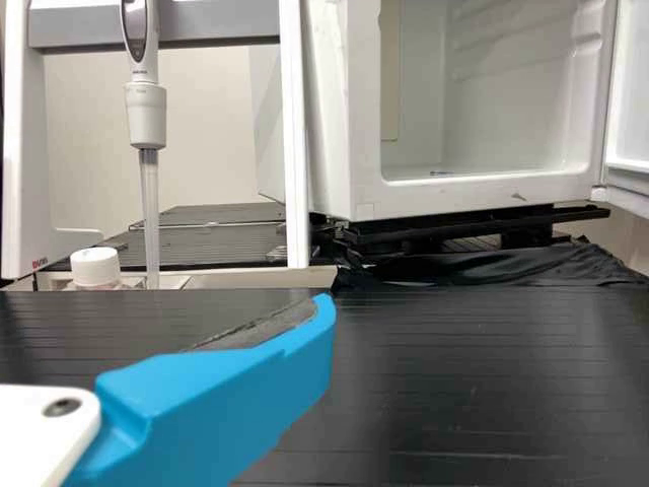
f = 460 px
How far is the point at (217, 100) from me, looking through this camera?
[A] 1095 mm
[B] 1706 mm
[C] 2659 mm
A
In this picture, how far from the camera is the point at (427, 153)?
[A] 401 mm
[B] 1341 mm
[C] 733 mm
C
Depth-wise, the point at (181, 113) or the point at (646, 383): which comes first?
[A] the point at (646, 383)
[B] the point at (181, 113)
A
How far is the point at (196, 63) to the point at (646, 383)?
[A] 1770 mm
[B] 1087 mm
B
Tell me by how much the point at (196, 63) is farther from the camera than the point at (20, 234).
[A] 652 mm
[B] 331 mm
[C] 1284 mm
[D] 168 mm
A
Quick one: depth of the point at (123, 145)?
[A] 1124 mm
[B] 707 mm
A
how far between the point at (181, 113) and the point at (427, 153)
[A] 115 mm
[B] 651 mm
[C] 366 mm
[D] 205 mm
B
